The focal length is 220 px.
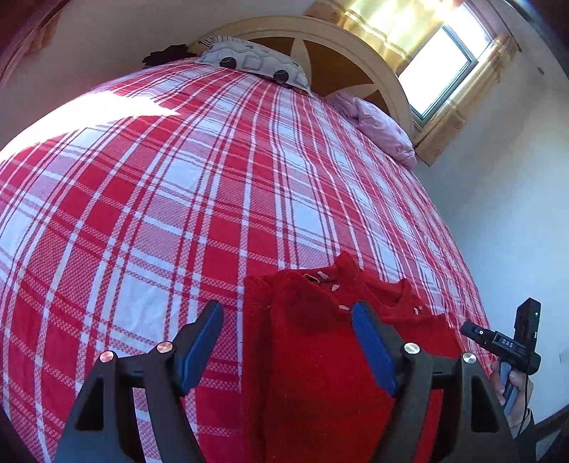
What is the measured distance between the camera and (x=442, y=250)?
595 mm

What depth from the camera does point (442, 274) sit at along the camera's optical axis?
46.3 centimetres

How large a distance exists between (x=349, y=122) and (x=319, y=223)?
99.0cm

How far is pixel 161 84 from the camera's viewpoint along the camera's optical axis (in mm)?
355

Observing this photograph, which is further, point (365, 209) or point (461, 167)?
point (461, 167)

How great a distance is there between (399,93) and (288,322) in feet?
5.571

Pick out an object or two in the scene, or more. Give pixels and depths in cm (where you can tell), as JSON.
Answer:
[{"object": "pink pillow", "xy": [380, 124], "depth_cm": 97.7}, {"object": "patterned grey pillow", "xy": [256, 64], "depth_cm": 74.2}, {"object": "curved headboard", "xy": [348, 46]}, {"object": "small red knitted sweater", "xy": [320, 349], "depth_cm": 16.9}]

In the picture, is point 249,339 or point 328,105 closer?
point 249,339

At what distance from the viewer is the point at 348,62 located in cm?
101.9

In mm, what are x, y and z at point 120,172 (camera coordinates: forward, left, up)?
(180, 183, 80)

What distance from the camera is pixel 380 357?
0.074 meters

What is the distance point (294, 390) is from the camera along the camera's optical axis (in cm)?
13.3

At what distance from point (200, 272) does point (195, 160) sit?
0.520 feet

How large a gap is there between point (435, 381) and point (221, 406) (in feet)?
0.441

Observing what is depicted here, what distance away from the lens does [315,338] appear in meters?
0.175

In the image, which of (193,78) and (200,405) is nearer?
(200,405)

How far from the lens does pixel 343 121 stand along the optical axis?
921 mm

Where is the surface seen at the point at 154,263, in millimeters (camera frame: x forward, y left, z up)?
(156, 108, -15)
